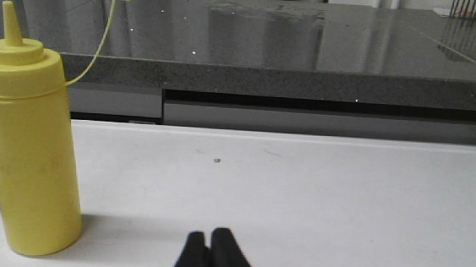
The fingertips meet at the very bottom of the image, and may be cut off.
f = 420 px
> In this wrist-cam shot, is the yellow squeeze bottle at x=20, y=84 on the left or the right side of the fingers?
left
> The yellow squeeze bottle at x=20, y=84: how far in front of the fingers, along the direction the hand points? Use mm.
approximately 181mm
